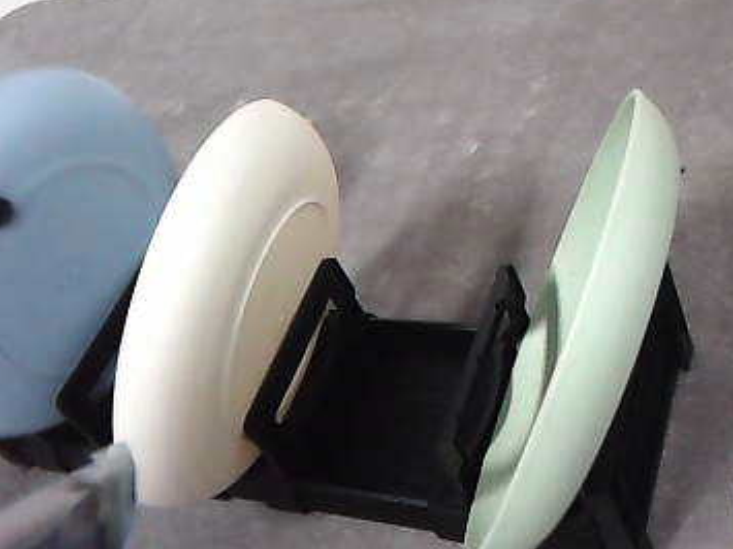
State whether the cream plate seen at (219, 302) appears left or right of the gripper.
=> Hmm, left.
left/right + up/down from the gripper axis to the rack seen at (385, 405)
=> The alignment correction needed for the rack seen at (385, 405) in the gripper's own frame is 31 mm left and 163 mm down.
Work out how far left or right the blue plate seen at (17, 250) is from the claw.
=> 196 mm left or so.
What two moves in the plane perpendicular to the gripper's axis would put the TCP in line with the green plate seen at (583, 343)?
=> Go 41 mm right and 38 mm down.
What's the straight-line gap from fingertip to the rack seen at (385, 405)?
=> Something like 370 mm.
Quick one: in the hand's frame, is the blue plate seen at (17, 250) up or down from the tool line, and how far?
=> The up/down offset of the blue plate seen at (17, 250) from the tool axis, in the tool frame, is 63 mm down.
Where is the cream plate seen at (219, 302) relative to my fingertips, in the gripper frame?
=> It's 84 mm left, 56 mm down and 212 mm forward.
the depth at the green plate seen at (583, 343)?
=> It's 271 mm away.
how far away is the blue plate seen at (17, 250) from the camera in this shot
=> 432 mm, roughly.
